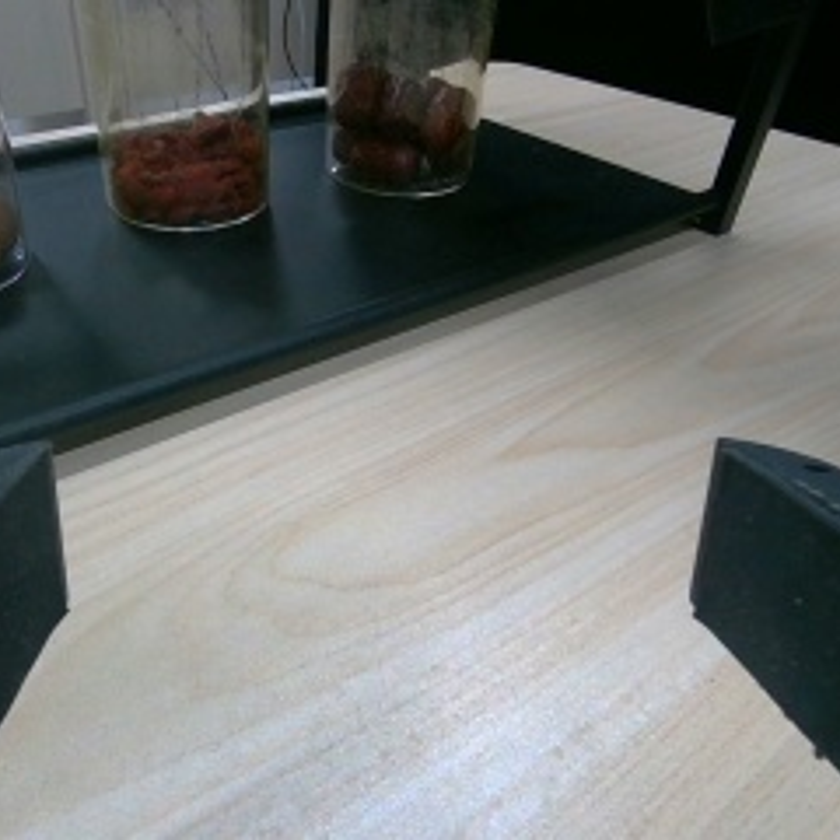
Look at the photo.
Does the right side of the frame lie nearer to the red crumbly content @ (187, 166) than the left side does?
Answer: no
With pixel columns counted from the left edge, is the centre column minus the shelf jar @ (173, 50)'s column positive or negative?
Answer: positive
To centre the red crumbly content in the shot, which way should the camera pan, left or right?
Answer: left
